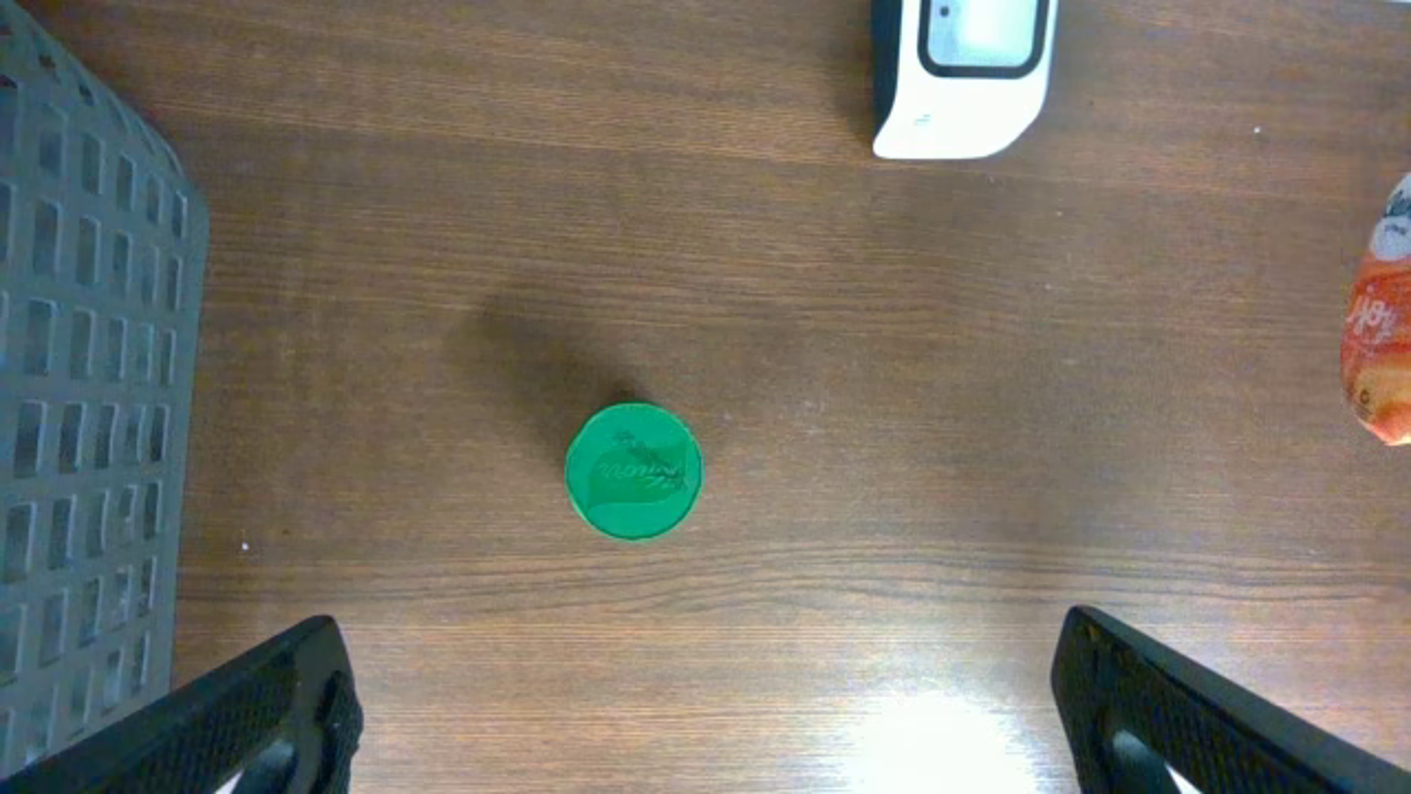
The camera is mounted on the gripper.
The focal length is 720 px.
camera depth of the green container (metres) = 0.340
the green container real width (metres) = 0.064
